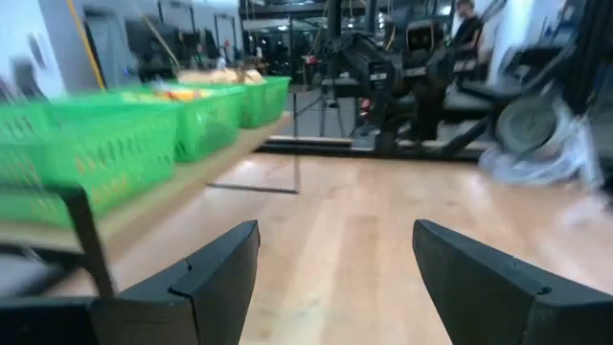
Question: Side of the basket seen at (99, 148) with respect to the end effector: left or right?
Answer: left

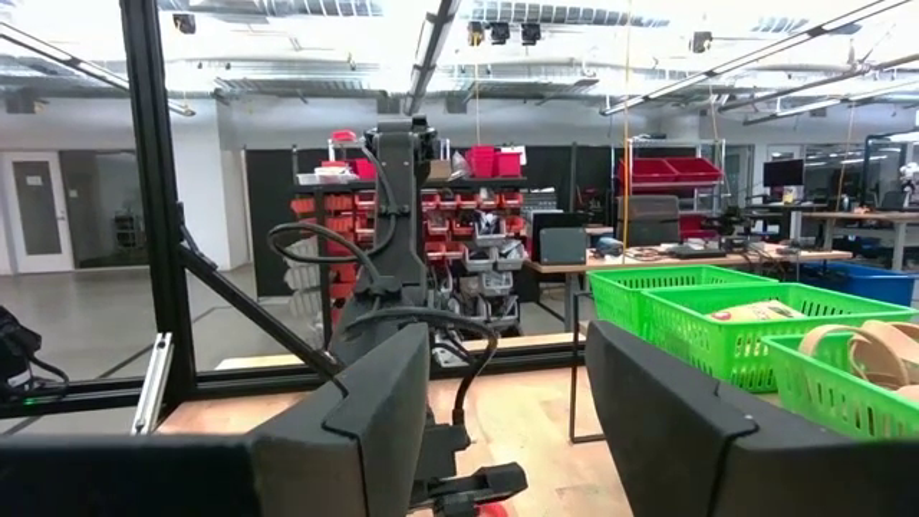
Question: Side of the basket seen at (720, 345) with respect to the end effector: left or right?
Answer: right

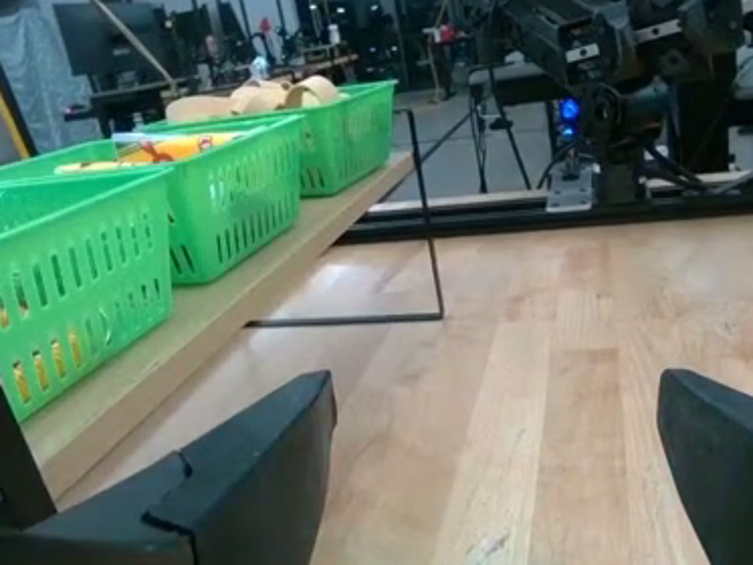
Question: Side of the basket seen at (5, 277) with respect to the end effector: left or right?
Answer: left

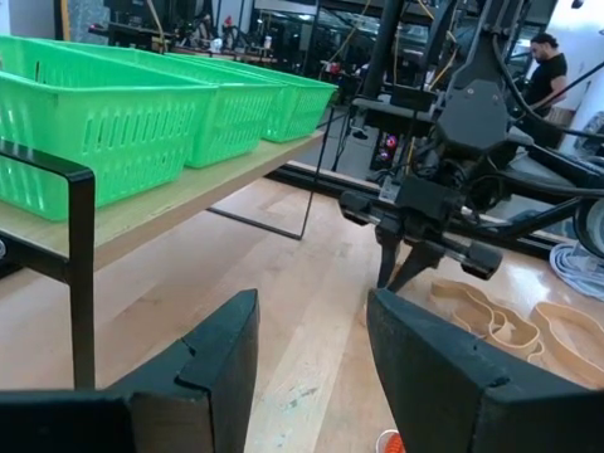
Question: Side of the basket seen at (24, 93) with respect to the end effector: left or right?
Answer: left

